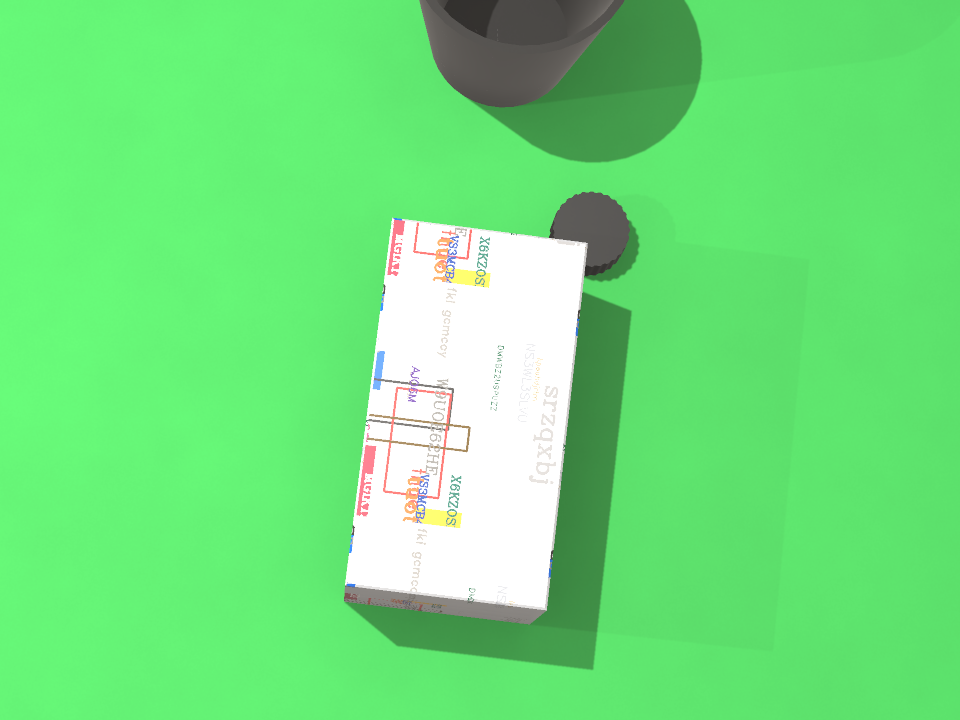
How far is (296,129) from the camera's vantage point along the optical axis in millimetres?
857

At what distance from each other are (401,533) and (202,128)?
18.6 cm

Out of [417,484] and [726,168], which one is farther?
[726,168]

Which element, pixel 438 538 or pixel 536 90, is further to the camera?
pixel 536 90

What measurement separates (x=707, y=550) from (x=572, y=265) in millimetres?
126

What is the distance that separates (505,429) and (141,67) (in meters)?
0.206

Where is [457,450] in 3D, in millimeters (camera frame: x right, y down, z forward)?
(-7, 30, 769)

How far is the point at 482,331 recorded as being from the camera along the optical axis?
0.777 meters

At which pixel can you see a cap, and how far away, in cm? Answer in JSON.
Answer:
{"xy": [593, 228], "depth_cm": 84.1}

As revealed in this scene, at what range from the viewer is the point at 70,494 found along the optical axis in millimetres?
828

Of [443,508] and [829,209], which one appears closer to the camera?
[443,508]

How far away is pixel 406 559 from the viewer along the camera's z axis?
76.2cm

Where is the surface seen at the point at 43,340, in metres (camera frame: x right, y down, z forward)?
(-0.158, -0.007, 0.837)

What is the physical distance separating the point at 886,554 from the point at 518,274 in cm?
17.8

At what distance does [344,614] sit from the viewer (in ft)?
2.710

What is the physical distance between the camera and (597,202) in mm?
843

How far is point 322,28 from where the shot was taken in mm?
865

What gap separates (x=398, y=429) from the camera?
0.769 m
